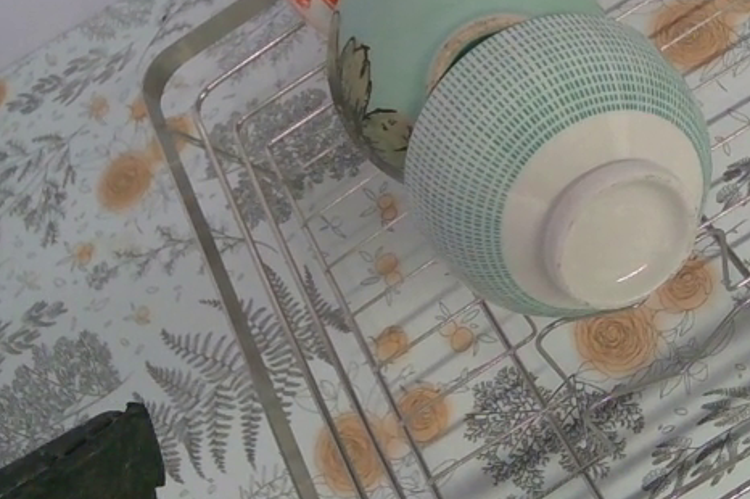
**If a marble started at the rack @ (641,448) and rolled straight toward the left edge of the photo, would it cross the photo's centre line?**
yes

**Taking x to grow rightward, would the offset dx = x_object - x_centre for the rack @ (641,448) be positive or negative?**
positive

